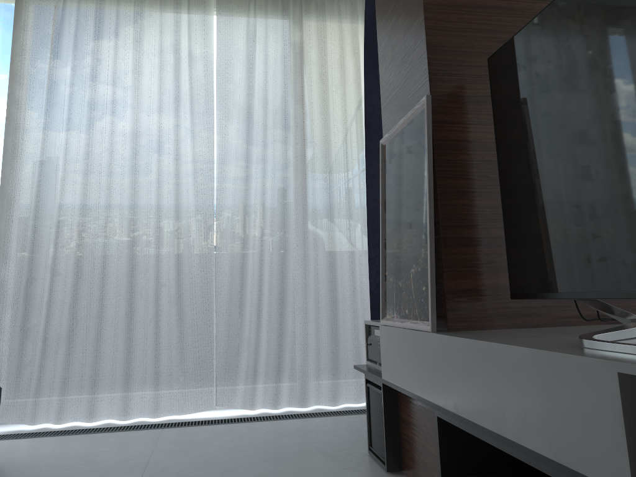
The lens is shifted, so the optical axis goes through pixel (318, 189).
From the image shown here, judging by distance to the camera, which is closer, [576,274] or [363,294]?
[576,274]

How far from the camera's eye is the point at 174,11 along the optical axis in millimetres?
3333

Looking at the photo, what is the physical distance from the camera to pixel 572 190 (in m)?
1.24

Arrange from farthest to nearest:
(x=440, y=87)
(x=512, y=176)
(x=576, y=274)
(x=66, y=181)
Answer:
(x=66, y=181) → (x=440, y=87) → (x=512, y=176) → (x=576, y=274)

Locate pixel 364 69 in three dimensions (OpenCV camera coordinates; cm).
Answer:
(29, -77, 349)

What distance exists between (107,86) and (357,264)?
5.97 ft

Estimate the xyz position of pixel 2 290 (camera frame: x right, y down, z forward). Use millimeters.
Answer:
(-1662, 535, 2893)

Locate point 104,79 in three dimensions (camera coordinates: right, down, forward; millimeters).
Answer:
(-1257, -645, 3224)

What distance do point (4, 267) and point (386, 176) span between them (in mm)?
2153

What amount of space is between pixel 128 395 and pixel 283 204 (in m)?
1.32

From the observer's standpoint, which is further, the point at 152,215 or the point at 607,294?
the point at 152,215

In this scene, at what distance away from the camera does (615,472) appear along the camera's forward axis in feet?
2.67

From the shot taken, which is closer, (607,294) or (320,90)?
(607,294)

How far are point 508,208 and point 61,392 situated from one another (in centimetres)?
247

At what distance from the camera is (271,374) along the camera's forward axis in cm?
306

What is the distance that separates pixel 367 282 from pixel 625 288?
88.1 inches

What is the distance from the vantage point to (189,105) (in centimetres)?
325

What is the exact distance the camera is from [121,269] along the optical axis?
3.05m

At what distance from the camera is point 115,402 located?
2.90 metres

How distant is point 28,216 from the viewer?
3025 millimetres

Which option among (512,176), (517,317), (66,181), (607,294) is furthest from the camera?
(66,181)

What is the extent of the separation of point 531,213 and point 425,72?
57 centimetres

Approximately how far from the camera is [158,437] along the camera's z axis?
253 cm
